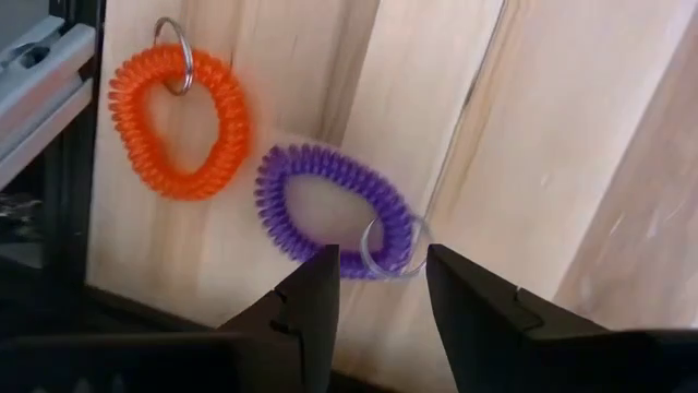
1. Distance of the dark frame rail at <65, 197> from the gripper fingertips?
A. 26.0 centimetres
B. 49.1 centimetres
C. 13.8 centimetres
C. 13.8 centimetres
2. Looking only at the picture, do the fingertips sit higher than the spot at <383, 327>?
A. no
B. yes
B. yes
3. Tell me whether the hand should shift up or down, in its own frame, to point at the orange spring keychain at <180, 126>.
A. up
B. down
A. up
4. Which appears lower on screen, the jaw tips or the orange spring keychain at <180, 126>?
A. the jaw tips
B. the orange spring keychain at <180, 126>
A. the jaw tips
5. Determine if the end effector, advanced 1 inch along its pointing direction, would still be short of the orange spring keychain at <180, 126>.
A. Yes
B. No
A. Yes
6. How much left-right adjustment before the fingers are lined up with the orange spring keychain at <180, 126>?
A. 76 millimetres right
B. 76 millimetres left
B. 76 millimetres left
